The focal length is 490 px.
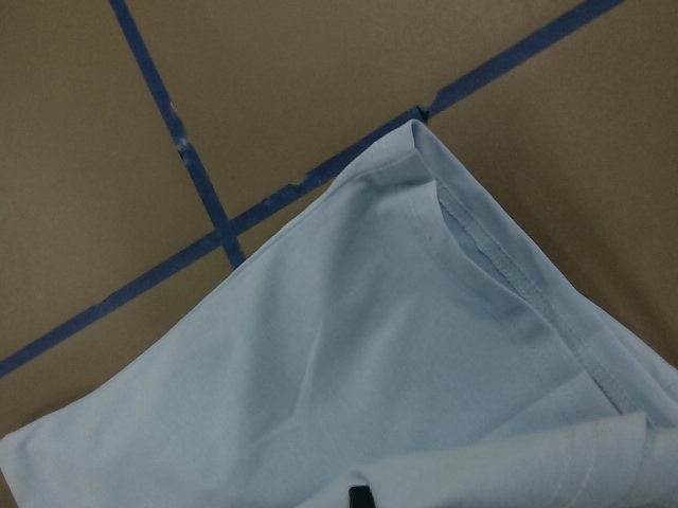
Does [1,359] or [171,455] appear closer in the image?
[171,455]

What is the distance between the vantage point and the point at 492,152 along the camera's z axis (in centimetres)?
23.4

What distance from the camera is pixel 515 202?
23.0cm

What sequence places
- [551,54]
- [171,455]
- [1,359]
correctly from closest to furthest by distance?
[551,54], [171,455], [1,359]

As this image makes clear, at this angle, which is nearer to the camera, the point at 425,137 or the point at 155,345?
the point at 425,137

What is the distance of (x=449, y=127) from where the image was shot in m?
0.24

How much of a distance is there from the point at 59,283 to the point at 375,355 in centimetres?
21.0

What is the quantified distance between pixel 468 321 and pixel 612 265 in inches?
2.65

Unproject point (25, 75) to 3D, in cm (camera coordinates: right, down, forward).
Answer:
(-21.1, -11.9, 32.7)

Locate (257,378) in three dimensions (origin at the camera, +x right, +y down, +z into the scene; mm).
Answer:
(-43, 66, 257)

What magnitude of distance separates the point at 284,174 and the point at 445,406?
0.14 m

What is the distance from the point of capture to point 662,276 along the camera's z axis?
211 millimetres

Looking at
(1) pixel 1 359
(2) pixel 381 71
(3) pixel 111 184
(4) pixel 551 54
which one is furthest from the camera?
(1) pixel 1 359

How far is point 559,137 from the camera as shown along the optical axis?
226mm

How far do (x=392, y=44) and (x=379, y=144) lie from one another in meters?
0.06

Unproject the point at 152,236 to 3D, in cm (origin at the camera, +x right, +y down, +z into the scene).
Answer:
(-11.2, -0.9, 29.1)

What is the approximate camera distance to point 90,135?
308mm

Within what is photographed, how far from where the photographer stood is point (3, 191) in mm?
328

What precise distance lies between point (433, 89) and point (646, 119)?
9.6cm

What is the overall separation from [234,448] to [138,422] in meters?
0.06

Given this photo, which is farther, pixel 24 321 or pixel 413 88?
pixel 24 321

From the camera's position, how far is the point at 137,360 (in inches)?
11.25

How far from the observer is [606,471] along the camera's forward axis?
0.620ft
